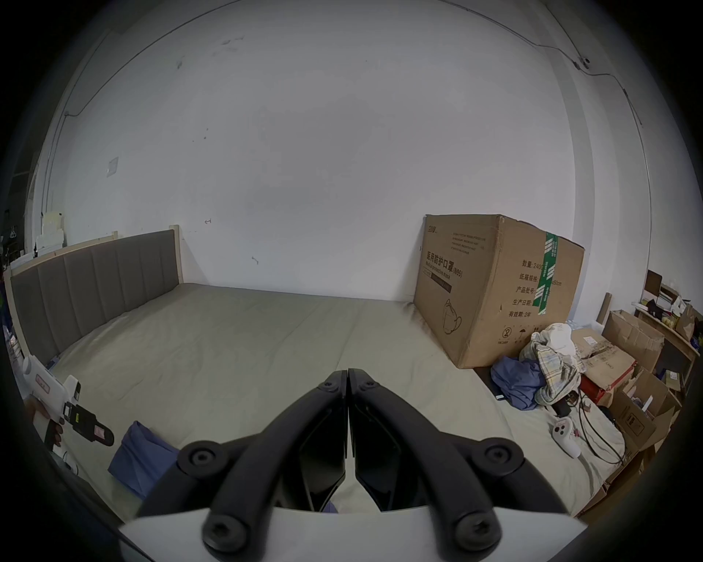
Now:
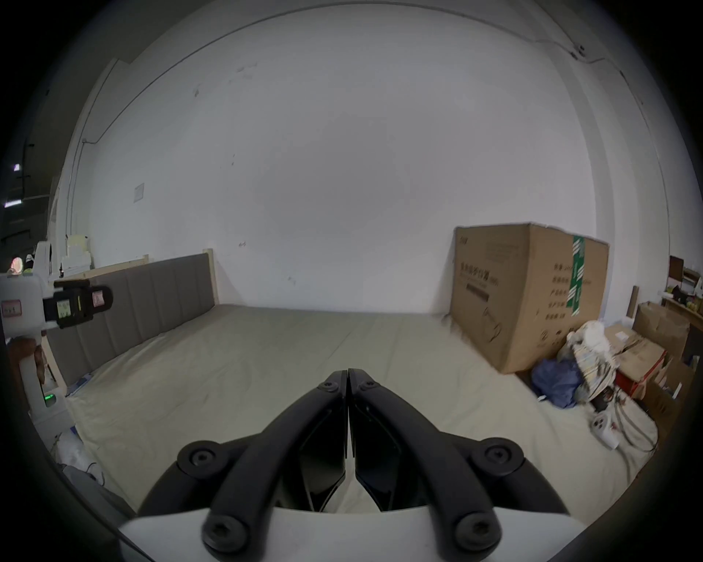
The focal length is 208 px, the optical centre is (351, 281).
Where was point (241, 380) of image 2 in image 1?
[194, 361]
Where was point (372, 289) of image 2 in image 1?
[336, 272]
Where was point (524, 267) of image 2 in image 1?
[489, 260]
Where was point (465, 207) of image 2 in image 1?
[437, 196]
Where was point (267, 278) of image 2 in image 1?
[231, 257]
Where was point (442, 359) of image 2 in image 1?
[399, 348]
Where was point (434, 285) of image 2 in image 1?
[398, 273]
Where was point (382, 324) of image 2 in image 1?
[342, 308]
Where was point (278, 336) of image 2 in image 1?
[236, 316]
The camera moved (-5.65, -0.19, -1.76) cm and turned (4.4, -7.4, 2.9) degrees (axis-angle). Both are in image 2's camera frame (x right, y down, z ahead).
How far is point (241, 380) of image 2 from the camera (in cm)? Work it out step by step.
In image 1: (194, 361)
Lens distortion: too large to triangulate
Estimated depth: about 53.8 cm
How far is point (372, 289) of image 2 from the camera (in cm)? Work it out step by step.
In image 1: (336, 272)
Lens distortion: small
With the camera's turn undone = (336, 272) rotated by (-4.4, 7.4, -2.9) degrees = (363, 288)
Shift in x = 363 - 372 = -9 px, too small to triangulate
Estimated depth: about 116.4 cm
